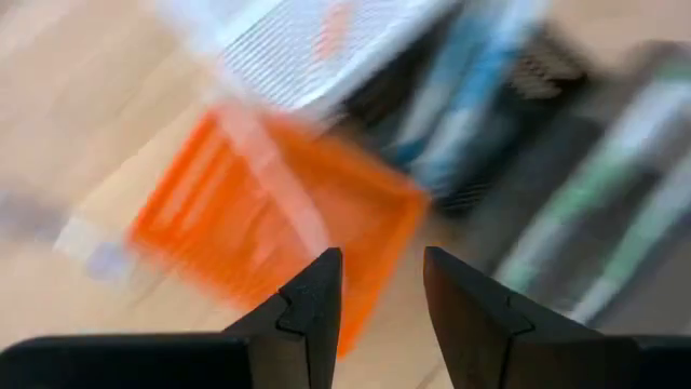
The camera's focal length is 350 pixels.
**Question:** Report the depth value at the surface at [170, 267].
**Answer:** 20.8 cm

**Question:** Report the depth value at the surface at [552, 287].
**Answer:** 26.2 cm

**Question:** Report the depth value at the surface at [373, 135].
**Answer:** 28.0 cm

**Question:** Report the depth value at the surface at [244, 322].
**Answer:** 6.3 cm

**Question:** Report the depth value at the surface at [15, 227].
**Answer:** 26.4 cm

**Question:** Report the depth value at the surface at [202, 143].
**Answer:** 22.2 cm

